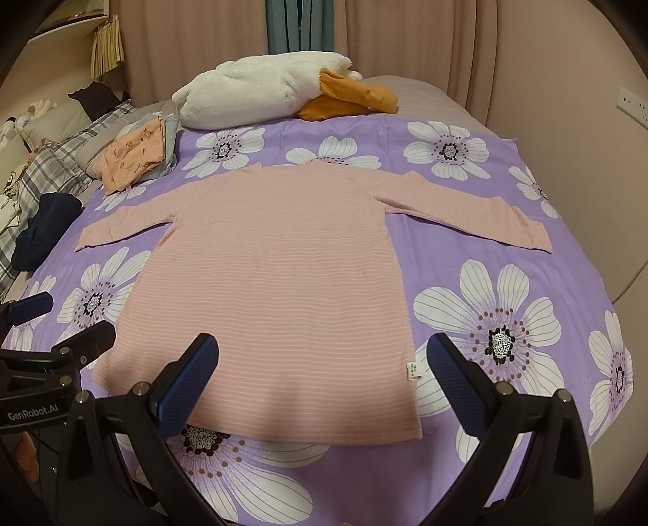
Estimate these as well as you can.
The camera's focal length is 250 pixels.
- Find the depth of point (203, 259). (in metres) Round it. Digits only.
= 0.33
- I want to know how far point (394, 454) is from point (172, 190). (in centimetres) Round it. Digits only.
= 62
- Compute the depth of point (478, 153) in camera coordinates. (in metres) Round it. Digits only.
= 0.51
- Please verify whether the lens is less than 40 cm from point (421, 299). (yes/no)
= yes
